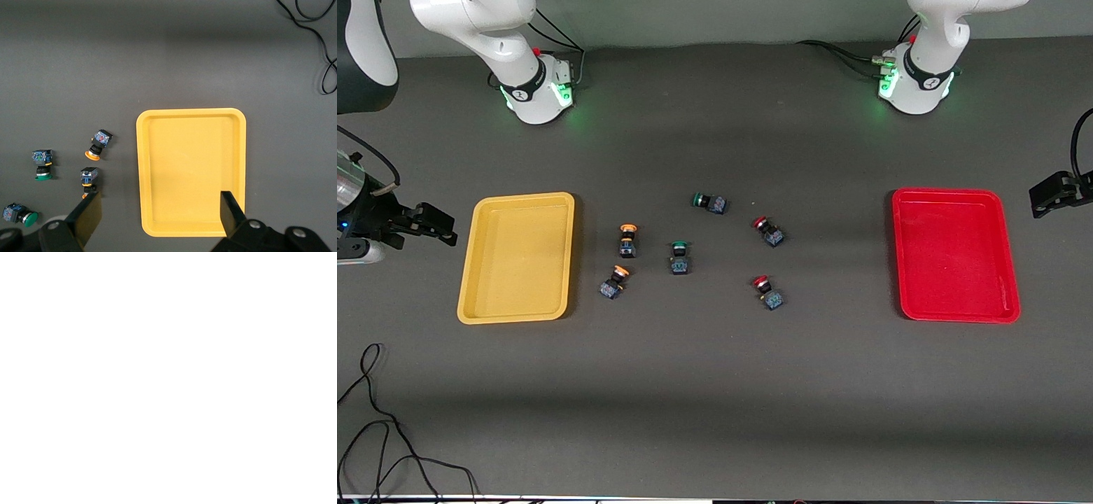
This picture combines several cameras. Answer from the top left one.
Looking at this photo, what's the depth of the yellow buttons at pixel (89, 178)?
A. 108.9 cm B. 52.5 cm
B
Tell me the distance from the viewpoint to the spot at (120, 45).
A. 81.9 cm B. 130.9 cm C. 51.2 cm D. 32.0 cm
C
What's the camera depth reading for the yellow tray at pixel (192, 170)?
A. 99.1 cm B. 54.0 cm C. 181.6 cm D. 29.5 cm
B
Please identify which of the spot at (74, 215) and the spot at (182, 91) is nearest the camera.
A. the spot at (182, 91) B. the spot at (74, 215)
B
Compute the norm of the vector from the yellow tray at pixel (192, 170) to the yellow buttons at pixel (89, 178).
A. 52.3 cm B. 26.8 cm C. 102.1 cm
B
Please report the distance between the lens and the spot at (220, 155).
A. 97.3 cm B. 53.2 cm
B
does the spot at (255, 71) exceed 20 cm in distance from the camera
A. No B. Yes
B
